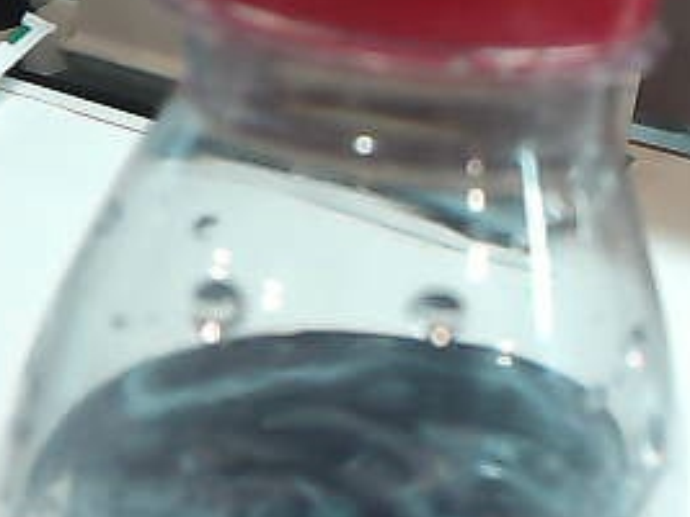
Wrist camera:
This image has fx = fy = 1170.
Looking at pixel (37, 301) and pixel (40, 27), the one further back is pixel (40, 27).
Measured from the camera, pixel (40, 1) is 77.8 cm away.
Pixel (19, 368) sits 41.8 cm from the camera.
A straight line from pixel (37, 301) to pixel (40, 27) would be 26.7 cm long.
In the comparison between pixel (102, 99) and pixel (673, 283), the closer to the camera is pixel (673, 283).
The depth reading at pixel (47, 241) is 49.5 cm.
